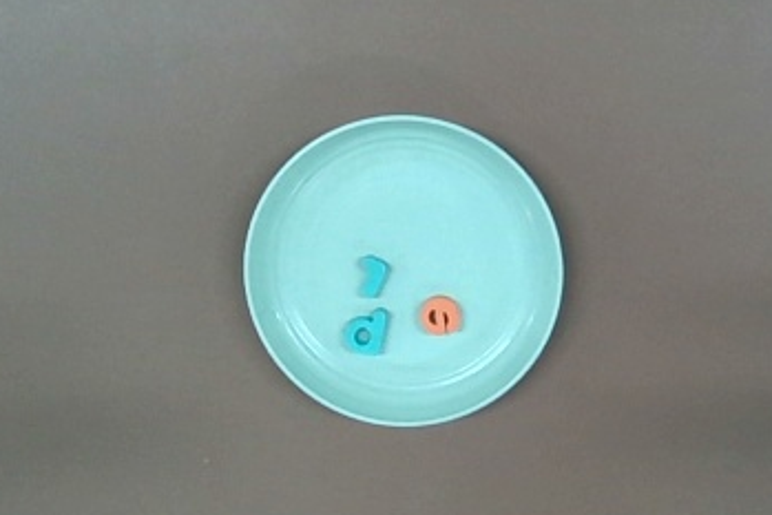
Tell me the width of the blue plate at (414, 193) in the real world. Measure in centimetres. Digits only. 19.9
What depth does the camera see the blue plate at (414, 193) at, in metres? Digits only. 0.542
